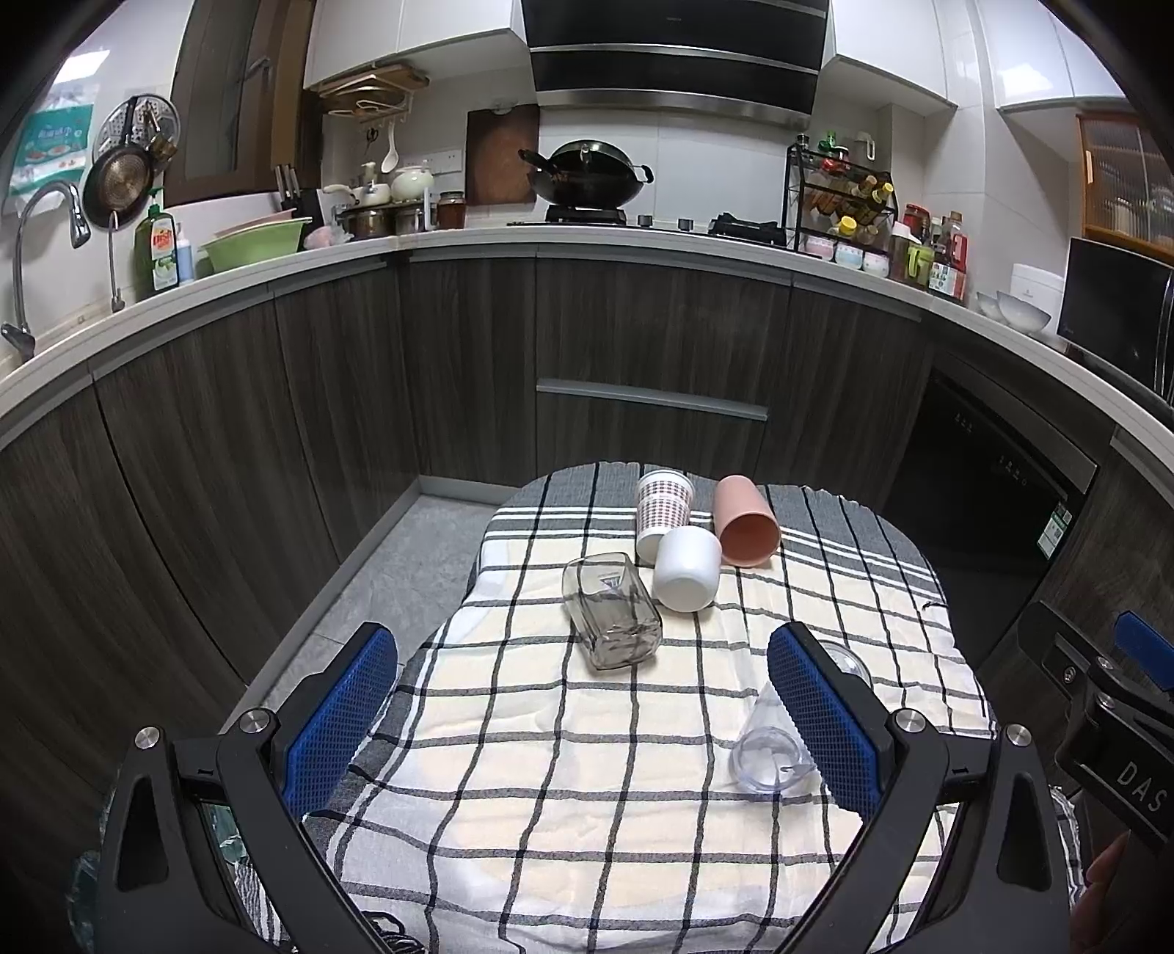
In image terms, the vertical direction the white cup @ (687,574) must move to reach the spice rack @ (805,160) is up.
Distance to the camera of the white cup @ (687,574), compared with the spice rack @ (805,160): closer.
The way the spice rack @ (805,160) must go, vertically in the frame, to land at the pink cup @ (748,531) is down.
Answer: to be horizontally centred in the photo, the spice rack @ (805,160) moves left.
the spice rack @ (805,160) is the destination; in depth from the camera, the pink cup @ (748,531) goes farther
